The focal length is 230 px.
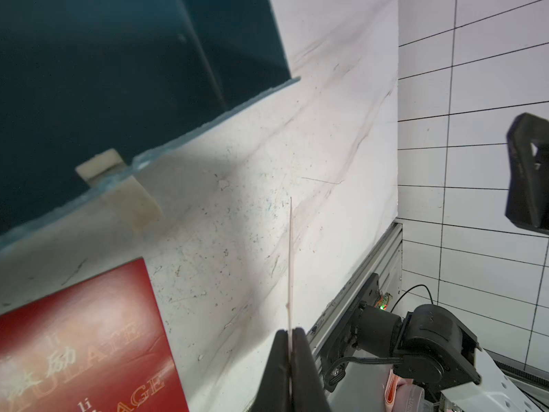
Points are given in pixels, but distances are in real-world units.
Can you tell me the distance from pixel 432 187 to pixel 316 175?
1.246 ft

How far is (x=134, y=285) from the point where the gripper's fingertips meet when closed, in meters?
0.089

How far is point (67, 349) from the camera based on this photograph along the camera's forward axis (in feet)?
0.365

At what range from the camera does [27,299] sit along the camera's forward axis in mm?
101

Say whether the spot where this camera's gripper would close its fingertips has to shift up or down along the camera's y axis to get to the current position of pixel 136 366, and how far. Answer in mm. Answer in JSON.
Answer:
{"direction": "down", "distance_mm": 34}

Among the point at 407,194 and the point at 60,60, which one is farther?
the point at 407,194

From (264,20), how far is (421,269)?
0.637m

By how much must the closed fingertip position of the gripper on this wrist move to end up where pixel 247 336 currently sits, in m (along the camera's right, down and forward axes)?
(-0.027, 0.055, 0.104)

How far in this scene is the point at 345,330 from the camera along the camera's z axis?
337 mm

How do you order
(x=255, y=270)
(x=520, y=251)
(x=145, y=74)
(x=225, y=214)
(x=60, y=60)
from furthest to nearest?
(x=520, y=251)
(x=255, y=270)
(x=225, y=214)
(x=145, y=74)
(x=60, y=60)

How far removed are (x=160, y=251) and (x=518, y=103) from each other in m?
0.568

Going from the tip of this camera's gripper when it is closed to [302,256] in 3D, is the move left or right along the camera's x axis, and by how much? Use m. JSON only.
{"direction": "right", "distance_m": 0.027}

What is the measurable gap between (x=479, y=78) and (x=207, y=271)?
1.774 ft

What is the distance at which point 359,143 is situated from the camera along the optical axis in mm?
345

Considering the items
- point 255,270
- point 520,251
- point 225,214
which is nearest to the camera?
point 225,214

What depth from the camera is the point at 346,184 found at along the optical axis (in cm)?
32.3

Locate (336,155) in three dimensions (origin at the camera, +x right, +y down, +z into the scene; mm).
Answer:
(81, -61, 294)

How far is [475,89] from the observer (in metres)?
0.403

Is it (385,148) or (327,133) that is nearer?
(327,133)

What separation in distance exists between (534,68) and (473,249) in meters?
0.324

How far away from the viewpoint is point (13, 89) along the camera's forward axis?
0.305 ft

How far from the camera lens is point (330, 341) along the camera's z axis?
30.9 centimetres

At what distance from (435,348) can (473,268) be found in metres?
0.340

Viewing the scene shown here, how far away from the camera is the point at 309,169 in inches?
9.89

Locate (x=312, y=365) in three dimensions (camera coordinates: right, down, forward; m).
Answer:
(0.012, 0.047, 0.072)

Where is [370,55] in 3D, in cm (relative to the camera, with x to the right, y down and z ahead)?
(14.7, -21.4, 34.5)

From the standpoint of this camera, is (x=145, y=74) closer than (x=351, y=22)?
Yes
